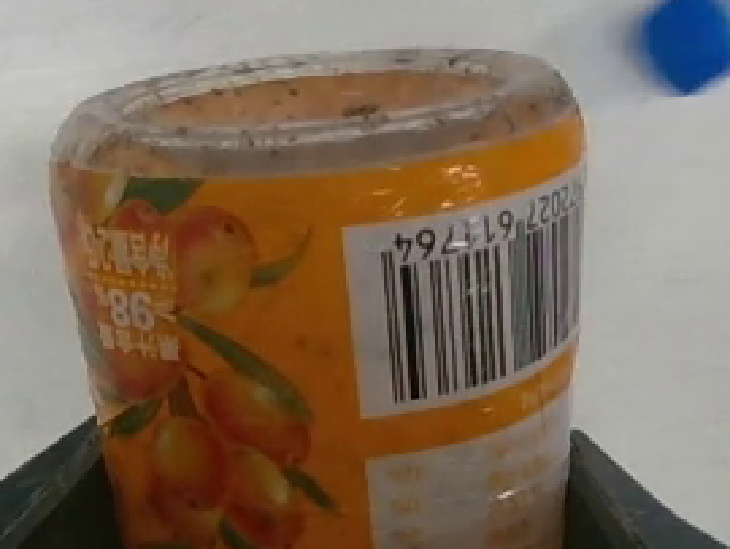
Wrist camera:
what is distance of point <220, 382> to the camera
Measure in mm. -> 106 mm.
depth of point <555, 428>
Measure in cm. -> 12.0 cm.
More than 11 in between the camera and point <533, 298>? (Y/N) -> N.
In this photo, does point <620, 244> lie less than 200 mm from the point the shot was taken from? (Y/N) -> N.
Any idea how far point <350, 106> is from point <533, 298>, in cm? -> 2.9 cm.
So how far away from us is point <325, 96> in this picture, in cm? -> 12.1 cm.
